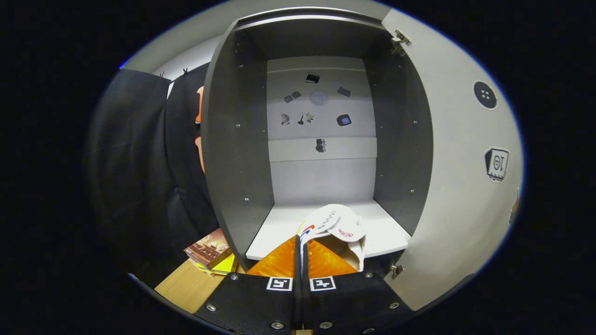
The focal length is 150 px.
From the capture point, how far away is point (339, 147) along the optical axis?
45.4 centimetres

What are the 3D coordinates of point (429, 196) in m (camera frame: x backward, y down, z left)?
(-0.181, 0.042, -0.206)

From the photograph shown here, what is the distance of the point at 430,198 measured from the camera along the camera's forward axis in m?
0.177

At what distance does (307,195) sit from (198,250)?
51.0cm

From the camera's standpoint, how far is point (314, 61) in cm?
39.6

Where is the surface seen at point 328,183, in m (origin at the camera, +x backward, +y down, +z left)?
(-0.481, 0.036, -0.085)

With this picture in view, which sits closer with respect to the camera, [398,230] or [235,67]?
[235,67]

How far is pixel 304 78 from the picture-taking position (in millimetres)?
417

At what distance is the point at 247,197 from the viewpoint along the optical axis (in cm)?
29.8

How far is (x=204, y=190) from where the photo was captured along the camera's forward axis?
742 millimetres

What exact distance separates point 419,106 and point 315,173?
365 mm

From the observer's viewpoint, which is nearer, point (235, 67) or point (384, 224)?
point (235, 67)

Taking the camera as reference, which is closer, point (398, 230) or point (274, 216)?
point (398, 230)

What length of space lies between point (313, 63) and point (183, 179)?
95.8 cm

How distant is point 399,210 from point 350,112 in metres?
0.358

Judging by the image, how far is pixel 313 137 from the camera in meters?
0.456

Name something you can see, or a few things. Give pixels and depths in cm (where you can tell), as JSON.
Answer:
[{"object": "shoe cabinet", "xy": [233, 139], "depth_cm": 24.3}, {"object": "cabinet door", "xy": [459, 153]}, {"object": "white shoe", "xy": [336, 228]}]

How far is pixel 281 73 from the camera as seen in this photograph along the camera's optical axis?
16.30 inches
